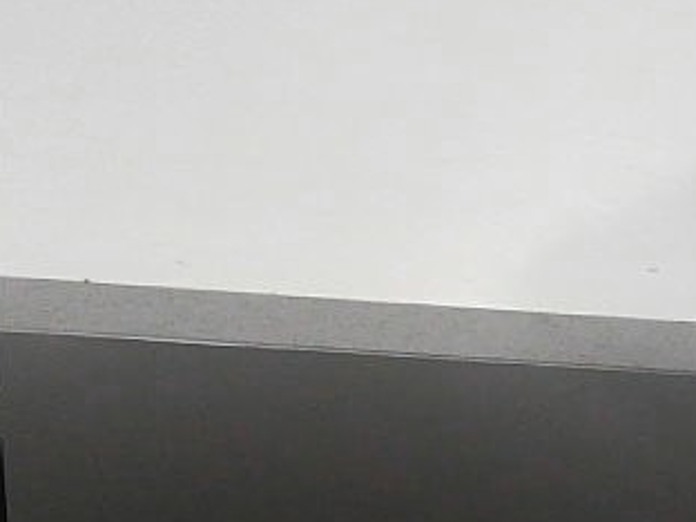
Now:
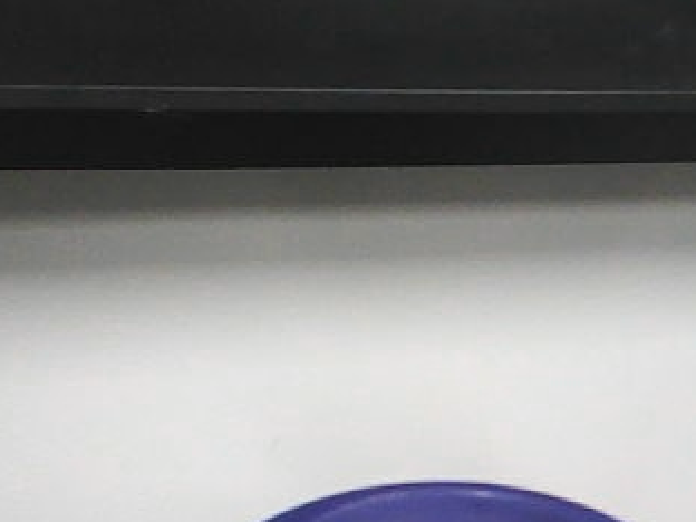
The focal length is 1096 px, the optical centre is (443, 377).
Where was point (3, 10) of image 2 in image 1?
out of view
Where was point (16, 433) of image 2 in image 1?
out of view
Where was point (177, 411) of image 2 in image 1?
out of view
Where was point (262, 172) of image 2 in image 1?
out of view
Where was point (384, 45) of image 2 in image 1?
out of view
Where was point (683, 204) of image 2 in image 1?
out of view
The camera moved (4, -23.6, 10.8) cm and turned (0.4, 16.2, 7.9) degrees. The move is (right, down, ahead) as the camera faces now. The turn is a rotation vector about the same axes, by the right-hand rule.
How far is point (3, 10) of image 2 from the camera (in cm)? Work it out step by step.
Match in image 1: out of view, so can't triangulate
Depth ~ 29.3 cm
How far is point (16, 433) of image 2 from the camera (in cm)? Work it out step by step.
Match in image 1: out of view, so can't triangulate
Depth ~ 37.9 cm
